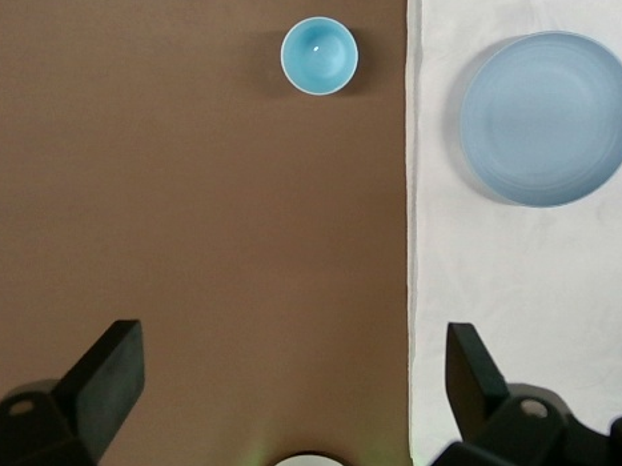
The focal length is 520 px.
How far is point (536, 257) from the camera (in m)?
0.622
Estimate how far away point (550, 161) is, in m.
0.594
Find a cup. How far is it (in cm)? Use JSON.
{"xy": [320, 56], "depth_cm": 58.4}
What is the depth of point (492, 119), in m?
0.589
